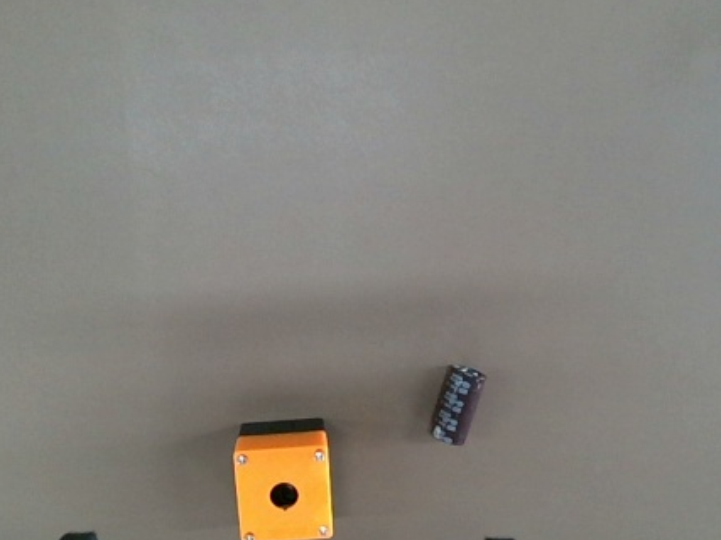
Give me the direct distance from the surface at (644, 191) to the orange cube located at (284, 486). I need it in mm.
Close to 381 mm.
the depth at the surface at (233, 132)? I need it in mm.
Somewhere near 511 mm.
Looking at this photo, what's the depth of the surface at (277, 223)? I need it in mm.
Approximately 523 mm.
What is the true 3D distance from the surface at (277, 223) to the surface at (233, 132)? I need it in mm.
I get 77 mm.
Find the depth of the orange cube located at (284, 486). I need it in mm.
Close to 513 mm.
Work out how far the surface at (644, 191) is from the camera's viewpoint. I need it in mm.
Close to 550 mm.
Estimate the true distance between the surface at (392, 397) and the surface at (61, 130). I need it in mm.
Around 338 mm.
